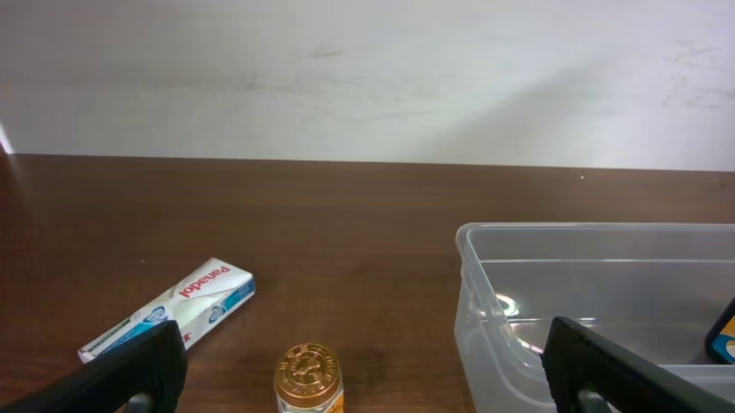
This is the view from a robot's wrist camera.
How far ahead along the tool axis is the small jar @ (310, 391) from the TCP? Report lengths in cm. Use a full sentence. The gripper's remaining advance to be level with the small jar @ (310, 391) is 7 cm.
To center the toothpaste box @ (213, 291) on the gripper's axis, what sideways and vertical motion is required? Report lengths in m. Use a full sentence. Aligning the claw with the toothpaste box @ (213, 291) in the gripper's own frame takes 0.13 m left and 0.13 m down.
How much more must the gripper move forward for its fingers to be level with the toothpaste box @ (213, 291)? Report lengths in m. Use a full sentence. In the pointing direction, the distance still to close between the jaws and the toothpaste box @ (213, 291) is 0.18 m.
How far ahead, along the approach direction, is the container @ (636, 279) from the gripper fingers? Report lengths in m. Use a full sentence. The approach-axis offset between the TCP and the container @ (636, 279) is 0.18 m.
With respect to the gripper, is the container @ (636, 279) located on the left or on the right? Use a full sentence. With respect to the fingers, the container @ (636, 279) is located on the right.
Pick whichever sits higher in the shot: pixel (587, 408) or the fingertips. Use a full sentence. The fingertips are higher in the shot.
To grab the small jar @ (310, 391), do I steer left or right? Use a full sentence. From the hand's current position, the small jar @ (310, 391) is to the left.
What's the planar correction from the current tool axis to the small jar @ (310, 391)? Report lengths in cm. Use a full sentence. Aligning the claw with the small jar @ (310, 391) in the end effector's frame takes 3 cm left and 12 cm down.
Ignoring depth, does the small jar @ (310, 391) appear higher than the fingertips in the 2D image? No.
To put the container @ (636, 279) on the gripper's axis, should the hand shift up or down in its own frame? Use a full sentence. For pointing at the container @ (636, 279), the required vertical shift in the gripper's own frame is down.
